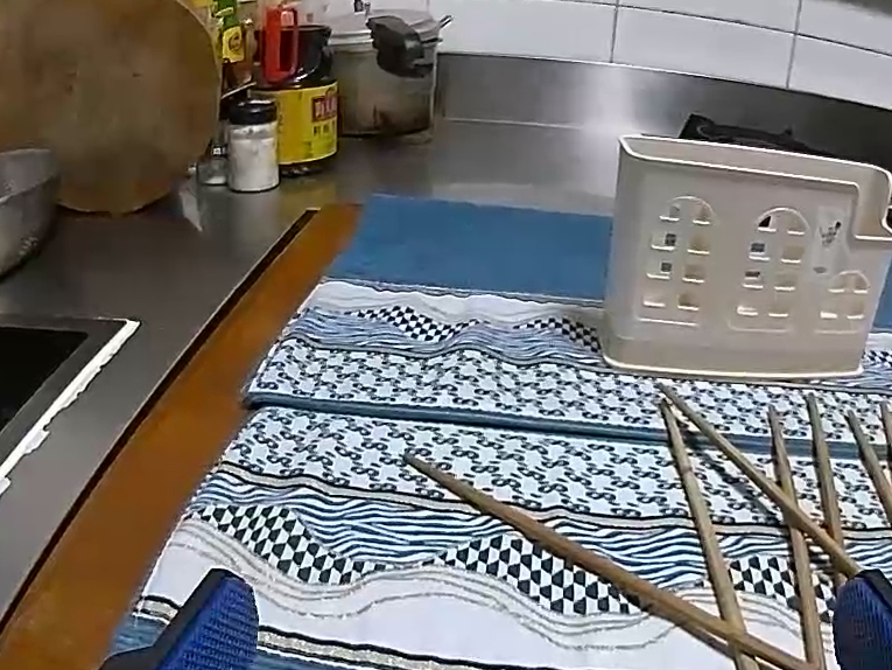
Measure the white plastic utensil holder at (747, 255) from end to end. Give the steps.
Actual size ≈ 15.9 cm
Opposite edges: (739, 379), (762, 148)
Size in the image = √((762 − 739)² + (379 − 148)²) = 232 px
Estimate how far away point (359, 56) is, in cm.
94.5
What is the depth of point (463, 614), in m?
0.296
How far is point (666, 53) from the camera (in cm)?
117.6
